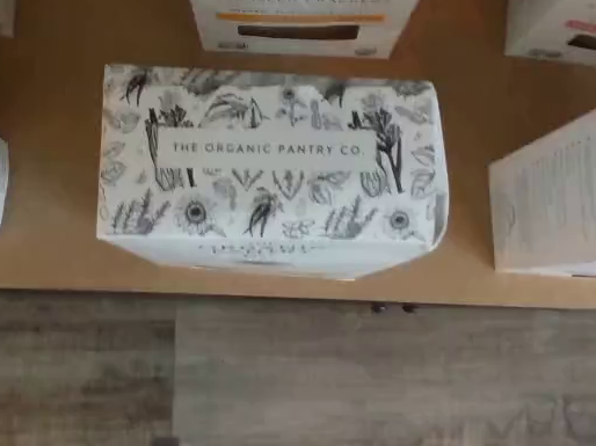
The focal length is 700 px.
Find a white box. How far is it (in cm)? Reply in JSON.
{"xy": [241, 170], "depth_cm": 24.5}
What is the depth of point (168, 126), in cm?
24.9
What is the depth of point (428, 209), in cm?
24.2
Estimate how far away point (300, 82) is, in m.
0.248
